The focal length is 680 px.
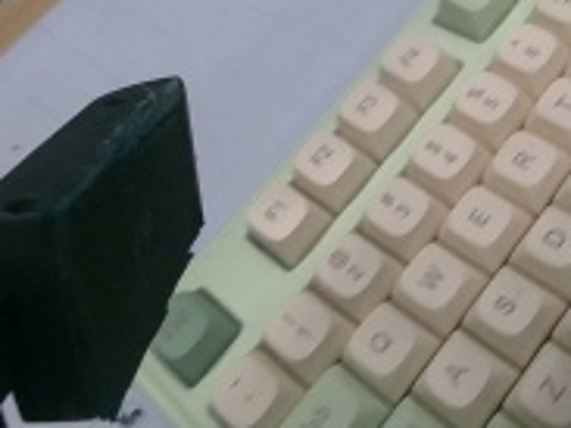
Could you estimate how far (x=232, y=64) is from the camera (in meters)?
0.287

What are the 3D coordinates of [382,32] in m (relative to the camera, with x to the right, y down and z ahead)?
(0.037, -0.070, 0.254)

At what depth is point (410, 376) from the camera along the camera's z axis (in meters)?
0.153

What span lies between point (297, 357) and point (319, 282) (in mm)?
19

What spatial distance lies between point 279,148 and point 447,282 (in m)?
0.109

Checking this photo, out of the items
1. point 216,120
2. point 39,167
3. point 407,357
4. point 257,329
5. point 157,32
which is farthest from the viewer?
point 157,32

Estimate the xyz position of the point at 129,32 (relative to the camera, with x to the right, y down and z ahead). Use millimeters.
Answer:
(-72, -87, 336)

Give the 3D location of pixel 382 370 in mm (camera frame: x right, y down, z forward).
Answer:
(22, 35, 154)

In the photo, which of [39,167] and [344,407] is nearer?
[39,167]

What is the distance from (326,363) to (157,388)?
0.048 meters

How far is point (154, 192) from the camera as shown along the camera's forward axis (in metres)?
0.094

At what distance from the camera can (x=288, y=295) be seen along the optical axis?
0.180m

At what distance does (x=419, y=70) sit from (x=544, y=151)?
0.044 m

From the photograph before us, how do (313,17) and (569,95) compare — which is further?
(313,17)

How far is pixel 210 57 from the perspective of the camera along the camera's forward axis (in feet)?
0.972

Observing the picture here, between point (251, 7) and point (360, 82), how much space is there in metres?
0.130

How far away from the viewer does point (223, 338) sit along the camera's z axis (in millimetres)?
180

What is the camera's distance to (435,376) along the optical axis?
0.483 ft

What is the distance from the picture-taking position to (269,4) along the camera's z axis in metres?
0.296

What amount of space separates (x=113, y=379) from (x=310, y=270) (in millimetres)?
100

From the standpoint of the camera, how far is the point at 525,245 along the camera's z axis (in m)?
0.151

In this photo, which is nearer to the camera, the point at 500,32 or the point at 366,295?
the point at 366,295

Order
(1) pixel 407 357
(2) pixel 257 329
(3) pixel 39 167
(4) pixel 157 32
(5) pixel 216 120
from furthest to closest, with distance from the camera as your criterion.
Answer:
1. (4) pixel 157 32
2. (5) pixel 216 120
3. (2) pixel 257 329
4. (1) pixel 407 357
5. (3) pixel 39 167
